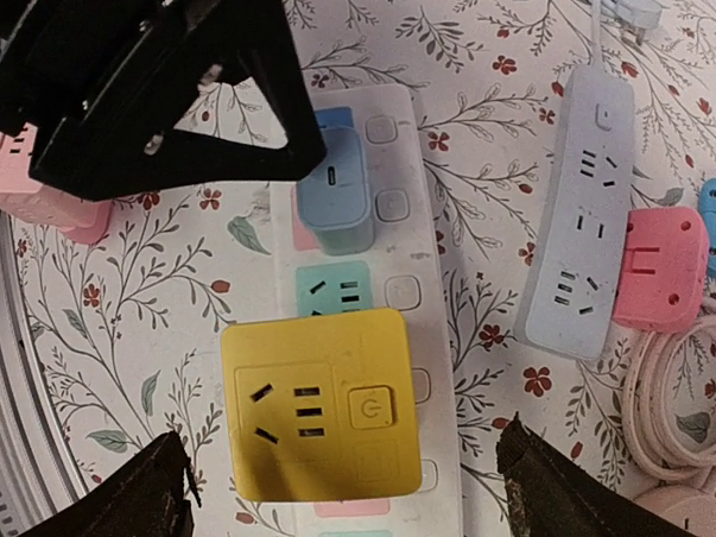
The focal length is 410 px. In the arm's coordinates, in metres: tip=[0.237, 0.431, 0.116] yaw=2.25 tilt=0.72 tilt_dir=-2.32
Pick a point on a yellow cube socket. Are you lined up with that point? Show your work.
Yellow cube socket: pixel (321, 399)
Where the gripper would land, going straight down: (350, 443)
Offset right in the picture ≈ -0.009 m
Offset up in the picture ≈ 0.013 m
Picture right, in the arm's axes = (cos(yaw), sin(yaw)) = (cos(2.25), sin(2.25)) = (-0.628, 0.778)
Picture up, in the arm's axes = (-sin(yaw), cos(yaw)) = (-0.778, -0.628)
Move = offset right * picture right + offset up * picture up = -0.009 * (-0.628, 0.778) + 0.013 * (-0.778, -0.628) = (-0.004, -0.015) m
New position = tip + move = (0.237, 0.431) + (-0.004, -0.015) = (0.233, 0.416) m
Length of the move = sqrt((-0.004)^2 + (-0.015)^2) = 0.016 m
Lined up (within 0.02 m)? 0.016 < 0.02, so yes
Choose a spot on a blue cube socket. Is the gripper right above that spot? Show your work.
Blue cube socket: pixel (334, 203)
Where the gripper would land, going straight down: (350, 443)
Offset right in the picture ≈ -0.006 m
Offset up in the picture ≈ 0.082 m
Picture right, in the arm's axes = (cos(yaw), sin(yaw)) = (cos(2.25), sin(2.25)) = (-0.628, 0.778)
Picture up, in the arm's axes = (-sin(yaw), cos(yaw)) = (-0.778, -0.628)
Move = offset right * picture right + offset up * picture up = -0.006 * (-0.628, 0.778) + 0.082 * (-0.778, -0.628) = (-0.060, -0.056) m
New position = tip + move = (0.237, 0.431) + (-0.060, -0.056) = (0.177, 0.375) m
Length of the move = sqrt((-0.060)^2 + (-0.056)^2) = 0.082 m
Lined up (within 0.02 m)? 0.082 >= 0.02, so no
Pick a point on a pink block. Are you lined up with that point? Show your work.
Pink block: pixel (661, 282)
Where the gripper would land, going straight down: (350, 443)
Offset right in the picture ≈ 0.150 m
Offset up in the picture ≈ 0.049 m
Picture right, in the arm's axes = (cos(yaw), sin(yaw)) = (cos(2.25), sin(2.25)) = (-0.628, 0.778)
Picture up, in the arm's axes = (-sin(yaw), cos(yaw)) = (-0.778, -0.628)
Move = offset right * picture right + offset up * picture up = 0.150 * (-0.628, 0.778) + 0.049 * (-0.778, -0.628) = (-0.132, 0.086) m
New position = tip + move = (0.237, 0.431) + (-0.132, 0.086) = (0.105, 0.517) m
Length of the move = sqrt((-0.132)^2 + 0.086^2) = 0.158 m
Lined up (within 0.02 m)? 0.158 >= 0.02, so no
